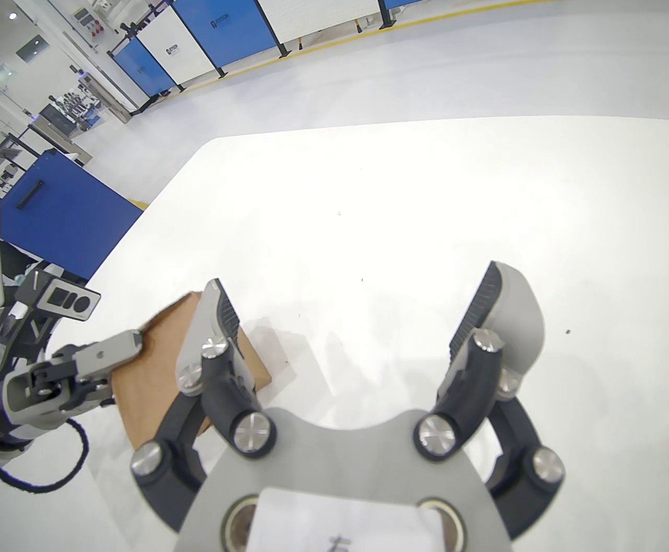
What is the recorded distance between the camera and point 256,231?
374 mm

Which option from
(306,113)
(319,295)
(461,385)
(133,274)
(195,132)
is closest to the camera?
(461,385)

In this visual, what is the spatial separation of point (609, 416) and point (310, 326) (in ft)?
0.77

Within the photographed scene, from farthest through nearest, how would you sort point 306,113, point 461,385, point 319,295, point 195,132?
point 195,132
point 306,113
point 319,295
point 461,385

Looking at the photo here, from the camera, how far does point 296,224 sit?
1.145 feet

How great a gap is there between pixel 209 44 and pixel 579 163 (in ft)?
16.55

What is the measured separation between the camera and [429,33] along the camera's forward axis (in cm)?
199.8

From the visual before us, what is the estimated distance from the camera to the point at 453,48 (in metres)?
1.73

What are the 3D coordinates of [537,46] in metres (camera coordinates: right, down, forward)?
(1.183, -1.325, 1.419)

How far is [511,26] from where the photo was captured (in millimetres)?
1624

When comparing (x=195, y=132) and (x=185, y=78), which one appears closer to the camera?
(x=195, y=132)

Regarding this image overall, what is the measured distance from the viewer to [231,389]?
0.07 metres

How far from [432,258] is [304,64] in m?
3.41

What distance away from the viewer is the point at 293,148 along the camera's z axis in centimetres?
46.2

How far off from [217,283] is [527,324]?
0.374 ft

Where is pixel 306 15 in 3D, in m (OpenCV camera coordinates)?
(-0.401, -2.855, 2.729)

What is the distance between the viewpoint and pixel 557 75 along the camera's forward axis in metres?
1.24

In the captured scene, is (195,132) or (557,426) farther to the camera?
(195,132)

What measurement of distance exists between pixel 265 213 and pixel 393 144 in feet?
0.71

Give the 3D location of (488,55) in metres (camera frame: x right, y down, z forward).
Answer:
(0.945, -1.339, 1.540)

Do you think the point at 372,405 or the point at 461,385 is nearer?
the point at 461,385

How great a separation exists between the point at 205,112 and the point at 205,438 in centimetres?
408.0

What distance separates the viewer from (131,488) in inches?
9.32
